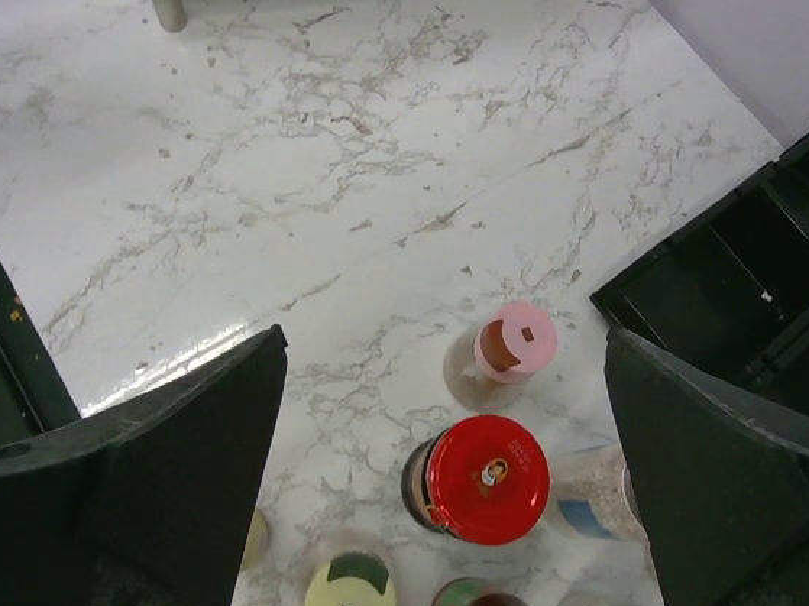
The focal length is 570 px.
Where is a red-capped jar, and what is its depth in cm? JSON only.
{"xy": [475, 483], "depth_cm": 29.3}
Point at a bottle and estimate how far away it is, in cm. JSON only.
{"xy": [488, 366], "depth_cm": 36.9}
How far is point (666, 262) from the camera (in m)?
0.53
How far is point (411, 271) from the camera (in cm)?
47.7
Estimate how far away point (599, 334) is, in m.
0.49
